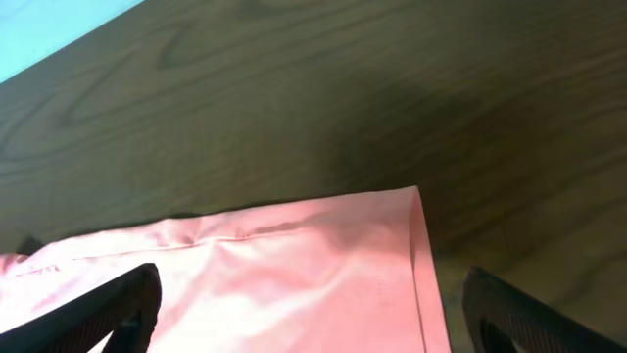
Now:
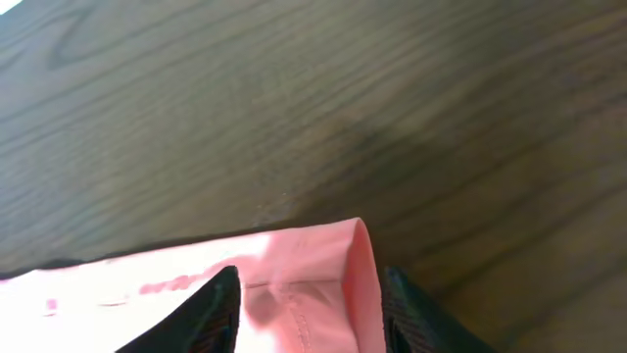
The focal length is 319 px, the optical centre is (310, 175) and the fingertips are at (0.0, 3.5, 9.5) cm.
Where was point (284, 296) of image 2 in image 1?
[369, 231]
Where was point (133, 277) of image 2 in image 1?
[248, 223]
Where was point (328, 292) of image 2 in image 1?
[399, 228]
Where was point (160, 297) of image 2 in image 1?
[273, 235]
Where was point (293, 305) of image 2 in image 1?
[375, 235]
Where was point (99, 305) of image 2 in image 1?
[224, 242]
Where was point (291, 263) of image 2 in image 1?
[372, 212]
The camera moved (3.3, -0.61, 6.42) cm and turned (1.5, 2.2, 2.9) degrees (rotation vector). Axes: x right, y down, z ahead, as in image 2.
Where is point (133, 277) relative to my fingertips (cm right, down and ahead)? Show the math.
Same point in image 1: (248, 223)
Lens distortion: small
Corrected for the turn = (248, 223) rotated by (-1.5, -2.2, -2.9) degrees = (238, 235)
Shift in x = 238 - 133 = 105 px
Pixels from centre = 238 - 310 = -72 px
Depth = (focal length * move right - pixels from centre * move ahead) / shift = (319 * 3.3 - (-72) * 6.42) / 105 = (1052.7 - (-462.24)) / 105 = 1514.94 / 105 = 14.4 cm
Right of the camera = (x - centre x) * depth / focal length = (133 - 310) * 14.4 / 319 = -8.0 cm
Down from the camera = (y - centre y) * depth / focal length = (277 - 175) * 14.4 / 319 = 4.6 cm
From the fingertips = (right, down, depth) - fingertips = (-8.0, 4.6, 14.4) - (0.0, 3.5, 9.5) = (-8.0, 1.1, 4.9) cm
Between the fingers? no
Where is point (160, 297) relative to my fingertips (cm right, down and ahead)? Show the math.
Same point in image 1: (273, 235)
Lens distortion: small
Corrected for the turn = (273, 235) rotated by (-1.5, -2.2, -2.9) degrees = (264, 246)
Shift in x = 264 - 160 = 104 px
Pixels from centre = 264 - 310 = -46 px
Depth = (focal length * move right - pixels from centre * move ahead) / shift = (319 * 3.3 - (-46) * 6.42) / 104 = (1052.7 - (-295.32)) / 104 = 1348.02 / 104 = 13.0 cm
Right of the camera = (x - centre x) * depth / focal length = (160 - 310) * 13.0 / 319 = -6.1 cm
Down from the camera = (y - centre y) * depth / focal length = (297 - 175) * 13.0 / 319 = 5.0 cm
From the fingertips = (right, down, depth) - fingertips = (-6.1, 5.0, 13.0) - (0.0, 3.5, 9.5) = (-6.1, 1.5, 3.5) cm
Between the fingers? no
